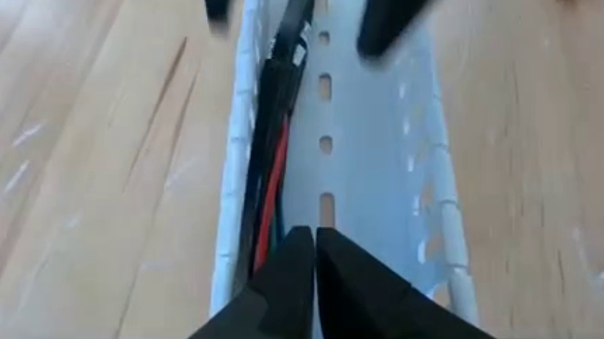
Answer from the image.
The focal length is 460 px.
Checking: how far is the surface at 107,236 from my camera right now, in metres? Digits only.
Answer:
0.133
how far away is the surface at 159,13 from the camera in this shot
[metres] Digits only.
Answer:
0.176
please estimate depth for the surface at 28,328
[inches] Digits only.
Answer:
4.7
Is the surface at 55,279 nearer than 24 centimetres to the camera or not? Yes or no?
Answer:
yes
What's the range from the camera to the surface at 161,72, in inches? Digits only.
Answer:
6.4
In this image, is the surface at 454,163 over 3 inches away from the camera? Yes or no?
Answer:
yes
